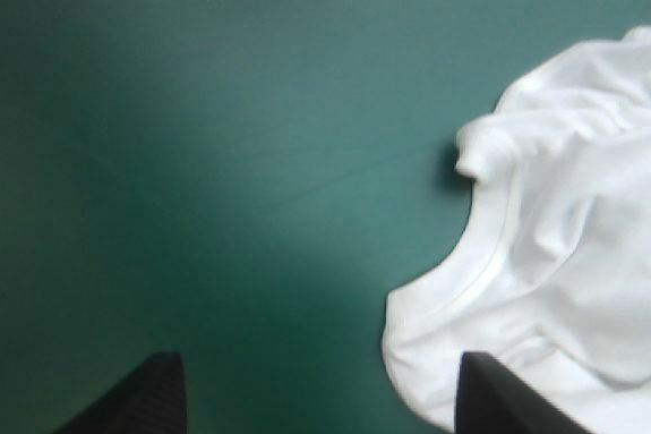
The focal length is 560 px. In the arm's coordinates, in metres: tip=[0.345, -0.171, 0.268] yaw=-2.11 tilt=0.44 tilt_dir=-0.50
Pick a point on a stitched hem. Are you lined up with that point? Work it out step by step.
Stitched hem: at (478, 256)
Going straight down, the gripper lands at: (330, 327)
Gap right in the picture ≈ 0.082 m
Gap up in the picture ≈ 0.036 m
Picture right, in the arm's axes = (cos(yaw), sin(yaw)) = (cos(-2.11), sin(-2.11)) = (-0.513, -0.858)
Picture up, in the arm's axes = (-sin(yaw), cos(yaw)) = (0.858, -0.513)
Move = gap right × picture right + gap up × picture up = 0.082 × (-0.513, -0.858) + 0.036 × (0.858, -0.513) = (-0.011, -0.089) m
Target = tip + move = (0.345, -0.171) + (-0.011, -0.089) = (0.334, -0.260) m
Distance to move = √((-0.011)² + (-0.089)²) = 0.090 m
Lined up (within 0.02 m)? 0.090 ≥ 0.02, so no
